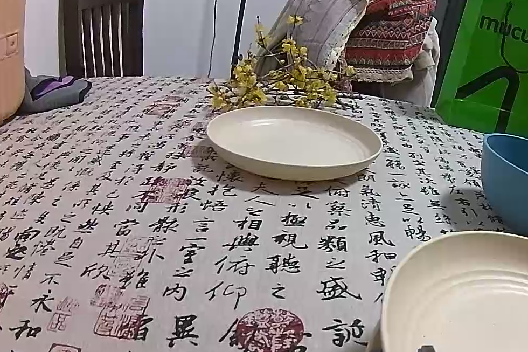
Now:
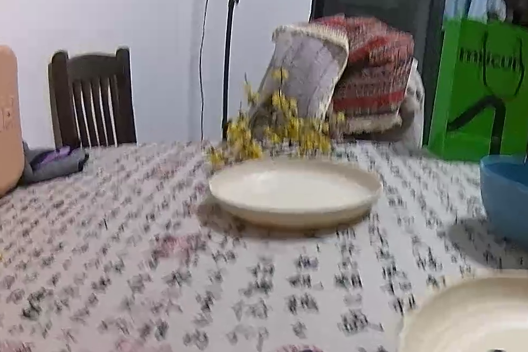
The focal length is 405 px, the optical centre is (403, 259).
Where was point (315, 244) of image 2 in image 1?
[306, 201]
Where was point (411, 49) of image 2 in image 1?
[432, 7]
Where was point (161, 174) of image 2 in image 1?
[161, 111]
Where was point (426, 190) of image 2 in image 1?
[427, 155]
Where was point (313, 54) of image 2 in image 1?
[332, 0]
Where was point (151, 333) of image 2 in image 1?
[131, 282]
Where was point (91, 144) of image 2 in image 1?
[95, 71]
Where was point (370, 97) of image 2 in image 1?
[384, 50]
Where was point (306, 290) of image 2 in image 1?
[290, 250]
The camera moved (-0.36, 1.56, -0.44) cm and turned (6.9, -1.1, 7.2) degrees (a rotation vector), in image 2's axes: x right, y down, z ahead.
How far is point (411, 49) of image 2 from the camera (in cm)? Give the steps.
Same point in image 1: (432, 7)
Lens distortion: too large to triangulate
Depth by eye: about 122.0 cm
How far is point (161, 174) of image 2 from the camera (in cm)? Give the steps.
Same point in image 1: (161, 111)
Lens distortion: too large to triangulate
Depth by eye: about 51.8 cm
